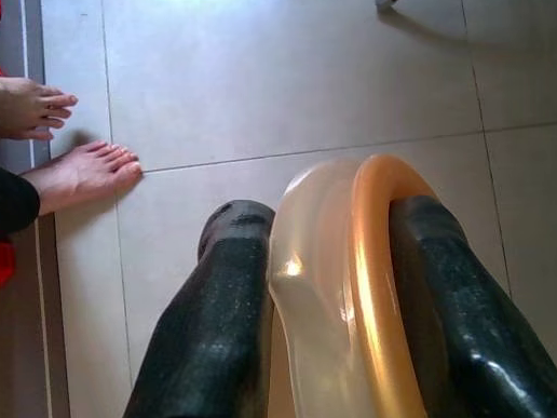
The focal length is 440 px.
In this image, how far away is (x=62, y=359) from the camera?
0.67 m

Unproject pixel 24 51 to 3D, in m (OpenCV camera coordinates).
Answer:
(-0.402, -0.249, 0.690)

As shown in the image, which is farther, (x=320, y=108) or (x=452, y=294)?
(x=320, y=108)

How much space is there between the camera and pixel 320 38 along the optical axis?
69.8 centimetres

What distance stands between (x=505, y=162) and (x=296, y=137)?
34.5cm

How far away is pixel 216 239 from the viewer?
0.07 metres

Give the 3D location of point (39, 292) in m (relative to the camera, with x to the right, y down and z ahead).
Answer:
(-0.354, 0.123, 0.658)

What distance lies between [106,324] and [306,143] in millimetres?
413

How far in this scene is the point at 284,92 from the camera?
693 mm

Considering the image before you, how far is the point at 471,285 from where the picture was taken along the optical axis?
61mm

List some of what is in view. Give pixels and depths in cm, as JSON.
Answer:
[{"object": "orange-rimmed bowl", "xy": [357, 293], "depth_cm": 6.6}]

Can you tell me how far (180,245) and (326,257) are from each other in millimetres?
629

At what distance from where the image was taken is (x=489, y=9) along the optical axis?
71.6cm

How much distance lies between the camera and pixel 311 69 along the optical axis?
695 millimetres

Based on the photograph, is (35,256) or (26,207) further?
(35,256)

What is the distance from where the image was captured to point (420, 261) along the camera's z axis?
6.8 cm

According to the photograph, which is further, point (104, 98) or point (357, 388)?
point (104, 98)

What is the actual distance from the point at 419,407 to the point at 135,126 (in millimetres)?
703
